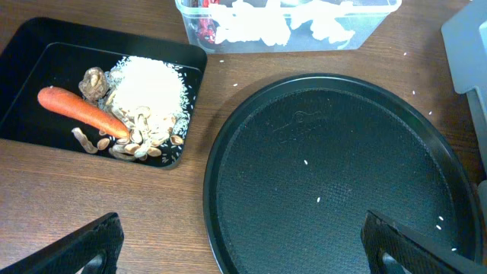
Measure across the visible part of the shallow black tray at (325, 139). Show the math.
Physical size ≈ 35.9 cm
Opposite edges: (204, 179), (462, 168)
Size in the image = √((462 − 204)² + (179 − 168)²) = 258 px
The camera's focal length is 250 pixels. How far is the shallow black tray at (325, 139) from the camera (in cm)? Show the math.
Depth = focal length × physical size / size in the image = 250 × 35.9 / 258 = 34.8 cm
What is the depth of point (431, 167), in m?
0.363
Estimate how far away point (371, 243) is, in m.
0.089
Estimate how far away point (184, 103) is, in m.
0.361
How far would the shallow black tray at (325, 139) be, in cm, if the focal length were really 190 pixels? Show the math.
Depth = focal length × physical size / size in the image = 190 × 35.9 / 258 = 26.4 cm
